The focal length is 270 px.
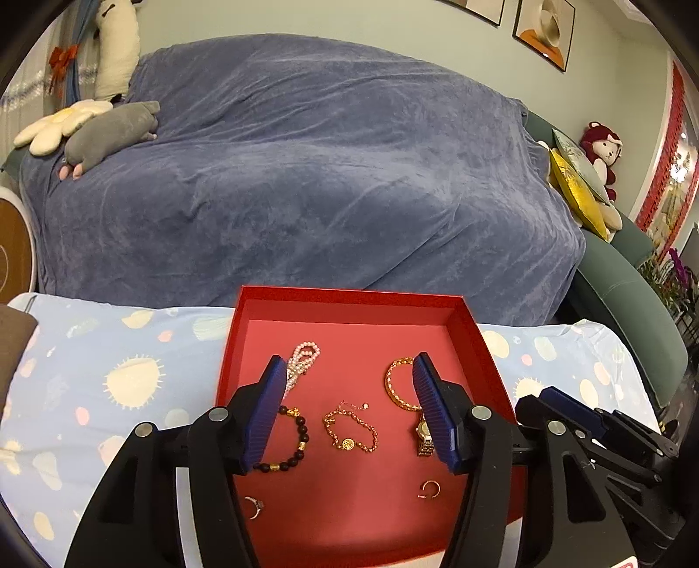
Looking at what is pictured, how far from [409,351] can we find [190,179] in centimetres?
64.5

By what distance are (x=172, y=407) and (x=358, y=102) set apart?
1.040m

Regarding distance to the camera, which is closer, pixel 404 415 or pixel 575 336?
pixel 404 415

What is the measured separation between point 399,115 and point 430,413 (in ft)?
3.481

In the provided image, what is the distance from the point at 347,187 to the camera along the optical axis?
2.056 ft

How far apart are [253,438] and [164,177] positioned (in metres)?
0.737

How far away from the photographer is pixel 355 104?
0.818 metres

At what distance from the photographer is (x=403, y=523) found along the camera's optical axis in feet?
0.502

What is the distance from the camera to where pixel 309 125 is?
2.639 feet

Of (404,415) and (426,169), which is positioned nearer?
(404,415)

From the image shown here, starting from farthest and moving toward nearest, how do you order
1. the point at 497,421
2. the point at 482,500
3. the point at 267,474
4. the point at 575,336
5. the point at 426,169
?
1. the point at 426,169
2. the point at 575,336
3. the point at 267,474
4. the point at 497,421
5. the point at 482,500

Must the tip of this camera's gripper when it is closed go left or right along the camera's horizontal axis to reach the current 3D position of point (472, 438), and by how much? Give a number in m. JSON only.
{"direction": "right", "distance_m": 0.038}

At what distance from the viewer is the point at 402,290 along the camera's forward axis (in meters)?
0.746

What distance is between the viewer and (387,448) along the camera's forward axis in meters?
0.203

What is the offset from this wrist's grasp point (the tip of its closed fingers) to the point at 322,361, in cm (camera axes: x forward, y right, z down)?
(12.5, -2.7, 3.1)

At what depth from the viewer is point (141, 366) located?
7.87 inches

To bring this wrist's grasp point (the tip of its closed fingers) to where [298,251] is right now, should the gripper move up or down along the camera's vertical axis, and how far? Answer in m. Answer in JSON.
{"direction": "up", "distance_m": 0.140}

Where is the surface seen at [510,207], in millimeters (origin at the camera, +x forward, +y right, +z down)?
(751, 524, -284)

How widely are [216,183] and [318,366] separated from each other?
1.800ft

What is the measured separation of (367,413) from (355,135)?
0.902 m

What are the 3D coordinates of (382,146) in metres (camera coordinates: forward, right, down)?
(0.853, 0.112, -0.520)

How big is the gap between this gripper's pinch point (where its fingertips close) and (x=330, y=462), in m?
0.117

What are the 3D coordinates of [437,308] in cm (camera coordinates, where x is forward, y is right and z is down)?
(29.5, 9.8, 1.7)

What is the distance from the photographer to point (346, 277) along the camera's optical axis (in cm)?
70.7

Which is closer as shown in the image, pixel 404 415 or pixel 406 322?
pixel 404 415

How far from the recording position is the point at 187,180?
0.551 meters

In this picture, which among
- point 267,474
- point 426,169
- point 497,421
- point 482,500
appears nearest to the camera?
point 482,500
